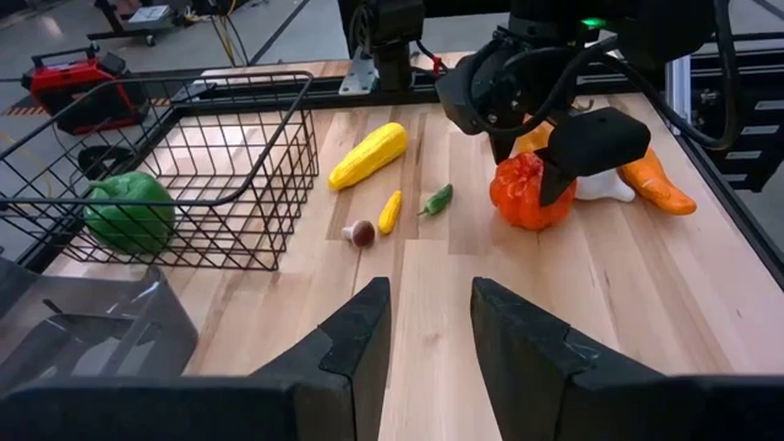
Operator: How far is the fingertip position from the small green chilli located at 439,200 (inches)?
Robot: Measured from the fingertips, the small green chilli located at 439,200 is 12.8 in away.
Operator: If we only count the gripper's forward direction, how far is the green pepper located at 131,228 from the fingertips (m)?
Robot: For the fingertips to be even with the green pepper located at 131,228, the arm must advance 0.276 m.
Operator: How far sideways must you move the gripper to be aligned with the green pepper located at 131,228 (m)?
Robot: To line the gripper up with the green pepper located at 131,228, it needs to move 0.279 m to the left.
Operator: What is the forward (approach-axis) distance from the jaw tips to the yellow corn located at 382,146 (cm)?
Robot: In the gripper's forward direction, the gap from the tips to the yellow corn located at 382,146 measures 39.3 cm.
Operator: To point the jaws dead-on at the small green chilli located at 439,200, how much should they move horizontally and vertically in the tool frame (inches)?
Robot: Aligning the claw with the small green chilli located at 439,200 in gripper coordinates takes 1.4 in to the right and 2.6 in down.
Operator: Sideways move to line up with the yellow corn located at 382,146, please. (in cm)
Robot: To line the gripper up with the yellow corn located at 382,146, it needs to move 2.7 cm to the left.
